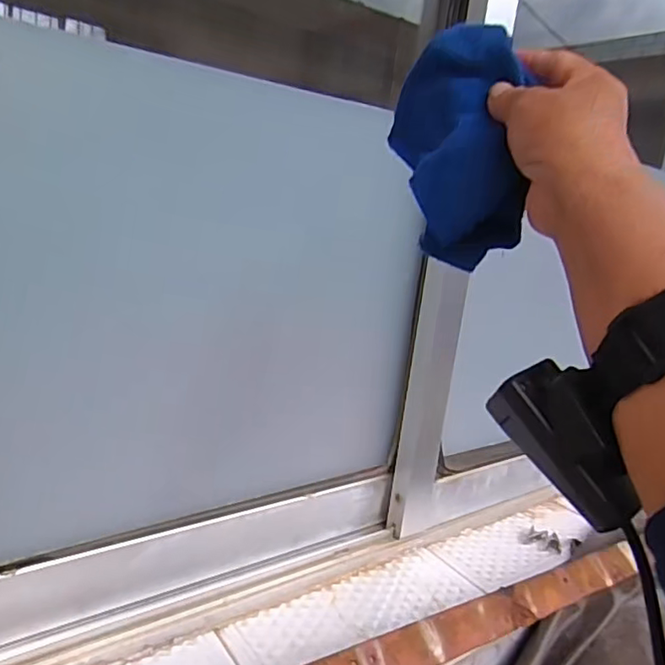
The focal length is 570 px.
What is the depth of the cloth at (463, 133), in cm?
32.9
